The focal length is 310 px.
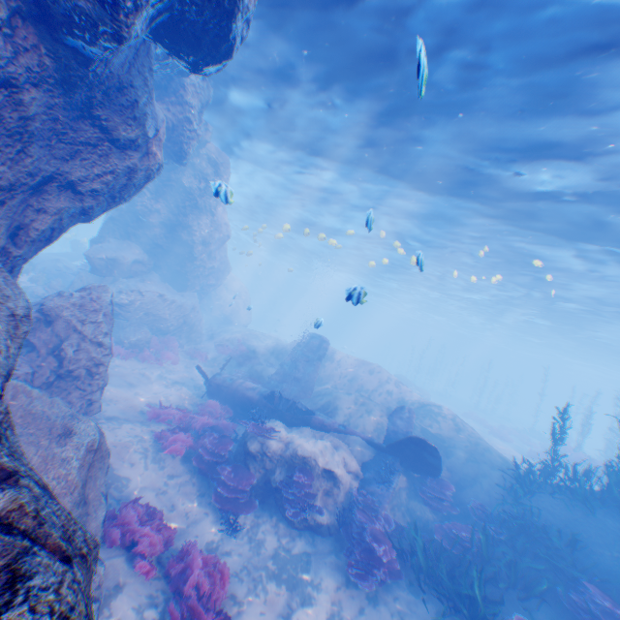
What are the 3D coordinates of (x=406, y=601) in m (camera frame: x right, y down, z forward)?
(2.40, 7.26, 7.73)

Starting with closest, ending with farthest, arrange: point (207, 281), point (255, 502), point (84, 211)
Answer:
1. point (84, 211)
2. point (255, 502)
3. point (207, 281)

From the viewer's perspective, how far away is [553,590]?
8.30 m

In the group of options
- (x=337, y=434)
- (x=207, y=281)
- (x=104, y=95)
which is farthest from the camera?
(x=207, y=281)

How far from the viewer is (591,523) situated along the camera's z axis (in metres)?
9.31

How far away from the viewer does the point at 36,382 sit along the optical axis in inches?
313

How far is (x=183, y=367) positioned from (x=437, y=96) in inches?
684

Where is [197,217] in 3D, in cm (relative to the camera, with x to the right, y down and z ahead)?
(-714, -586, 1962)

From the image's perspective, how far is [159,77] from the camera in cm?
1144

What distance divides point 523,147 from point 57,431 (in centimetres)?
1543

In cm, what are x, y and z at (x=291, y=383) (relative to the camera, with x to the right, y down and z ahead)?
(-99, 383, 1623)

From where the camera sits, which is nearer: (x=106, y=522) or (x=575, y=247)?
(x=106, y=522)

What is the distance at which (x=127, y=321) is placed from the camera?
57.5 ft

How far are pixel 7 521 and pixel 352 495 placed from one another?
9933 mm

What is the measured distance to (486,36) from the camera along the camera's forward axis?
25.2ft

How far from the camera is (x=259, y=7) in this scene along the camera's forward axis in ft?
29.5

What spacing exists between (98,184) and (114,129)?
129 cm

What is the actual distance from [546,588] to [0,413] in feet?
40.0

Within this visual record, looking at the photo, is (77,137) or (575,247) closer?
(77,137)

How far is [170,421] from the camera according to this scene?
474 inches

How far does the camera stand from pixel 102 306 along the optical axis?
9.46m

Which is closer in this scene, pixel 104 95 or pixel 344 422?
pixel 104 95

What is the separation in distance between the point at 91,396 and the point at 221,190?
7.18 m
